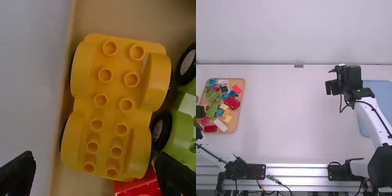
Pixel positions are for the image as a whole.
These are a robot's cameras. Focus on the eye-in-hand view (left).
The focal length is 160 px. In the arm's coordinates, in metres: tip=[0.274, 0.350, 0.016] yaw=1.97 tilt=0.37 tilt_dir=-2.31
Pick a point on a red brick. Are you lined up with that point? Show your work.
Red brick: pixel (140, 190)
Going straight down, the gripper lands at: (98, 148)
Offset right in the picture ≈ 0.029 m
Offset up in the picture ≈ -0.031 m
Picture right, in the arm's axes = (cos(yaw), sin(yaw)) = (cos(1.97), sin(1.97)) = (-0.389, 0.921)
Picture up, in the arm's axes = (-sin(yaw), cos(yaw)) = (-0.921, -0.389)
Move = offset right × picture right + offset up × picture up = 0.029 × (-0.389, 0.921) + (-0.031) × (-0.921, -0.389) = (0.017, 0.039) m
Goal = tip + move = (0.274, 0.350) + (0.017, 0.039) = (0.291, 0.389) m
Length of the move = √(0.017² + 0.039²) = 0.043 m
Lined up (within 0.02 m)? 0.043 ≥ 0.02, so no
